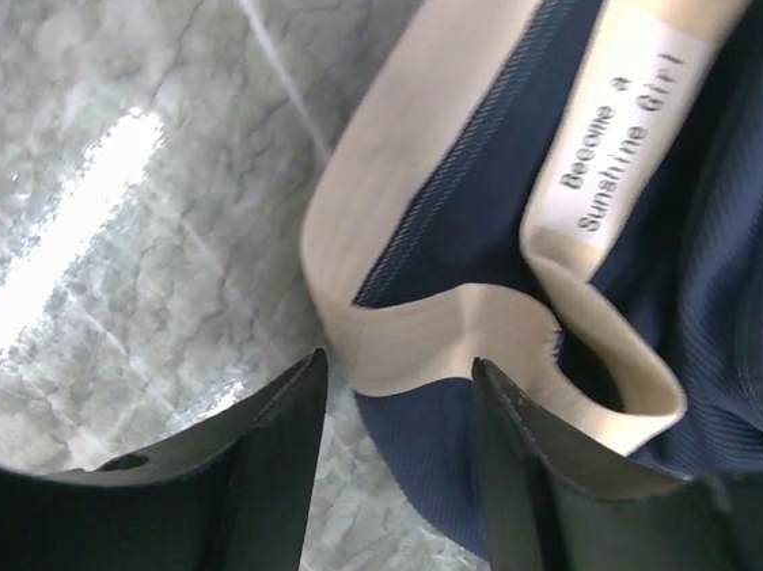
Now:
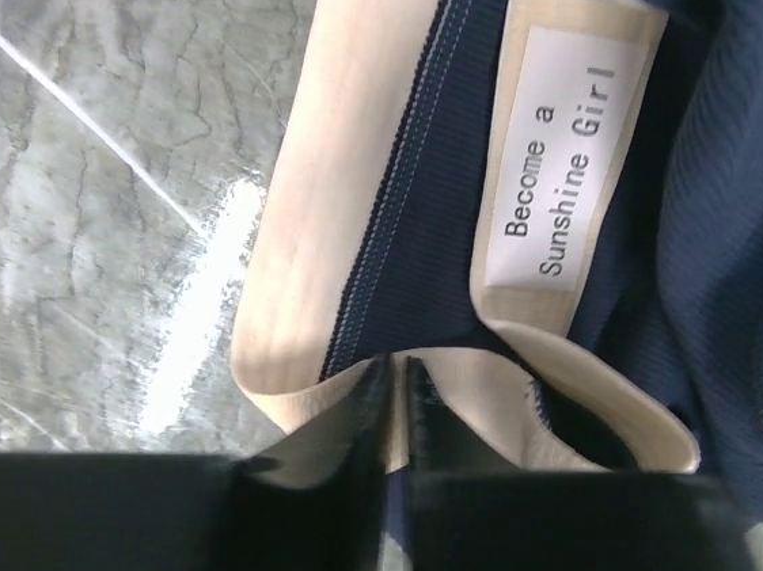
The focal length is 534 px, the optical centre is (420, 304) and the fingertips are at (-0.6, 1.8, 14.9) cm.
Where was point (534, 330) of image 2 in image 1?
[568, 274]
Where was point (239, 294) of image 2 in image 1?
[316, 179]
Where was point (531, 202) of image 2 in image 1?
[590, 160]
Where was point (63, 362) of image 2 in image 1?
[108, 210]
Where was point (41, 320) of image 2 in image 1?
[97, 156]
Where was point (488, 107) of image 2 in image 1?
[575, 65]
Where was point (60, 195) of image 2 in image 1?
[164, 25]
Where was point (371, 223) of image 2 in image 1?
[459, 140]
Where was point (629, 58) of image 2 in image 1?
[698, 53]
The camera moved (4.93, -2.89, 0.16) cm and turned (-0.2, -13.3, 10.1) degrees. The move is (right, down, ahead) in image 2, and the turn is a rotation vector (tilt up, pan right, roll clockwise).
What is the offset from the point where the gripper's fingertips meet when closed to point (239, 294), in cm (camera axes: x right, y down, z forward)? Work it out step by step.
Match in image 1: (316, 179)
Lens distortion: small
Corrected for the turn = (316, 179) rotated by (0.2, 13.3, -10.1) degrees = (421, 189)
Parallax in x = 421 - 239 = 182 px
Pixels from centre = 421 - 420 = 1 px
Depth = (focal length * move right - pixels from centre * move ahead) / parallax = (534 * 4.93 - 1 * 0.16) / 182 = (2632.62 - 0.16) / 182 = 2632.46 / 182 = 14.5 cm
Right of the camera = (x - centre x) * depth / focal length = (239 - 420) * 14.5 / 534 = -4.9 cm
Down from the camera = (y - centre y) * depth / focal length = (294 - 304) * 14.5 / 534 = -0.3 cm
From the fingertips = (right, down, depth) - fingertips = (-4.9, -0.3, 14.5) - (-0.6, 1.8, 14.9) = (-4.3, -2.1, -0.4) cm
Between the fingers? maybe
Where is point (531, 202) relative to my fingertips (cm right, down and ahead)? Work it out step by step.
Match in image 1: (590, 160)
Lens distortion: small
Corrected for the turn = (590, 160) rotated by (0.2, 13.3, -10.1) degrees = (707, 101)
Parallax in x = 707 - 531 = 176 px
Pixels from centre = 707 - 420 = 287 px
Depth = (focal length * move right - pixels from centre * move ahead) / parallax = (534 * 4.93 - 287 * 0.16) / 176 = (2632.62 - 45.92) / 176 = 2586.7 / 176 = 14.7 cm
Right of the camera = (x - centre x) * depth / focal length = (531 - 420) * 14.7 / 534 = 3.1 cm
Down from the camera = (y - centre y) * depth / focal length = (202 - 304) * 14.7 / 534 = -2.8 cm
From the fingertips = (right, down, depth) - fingertips = (3.1, -2.8, 14.7) - (-0.6, 1.8, 14.9) = (3.7, -4.6, -0.2) cm
Between the fingers? no
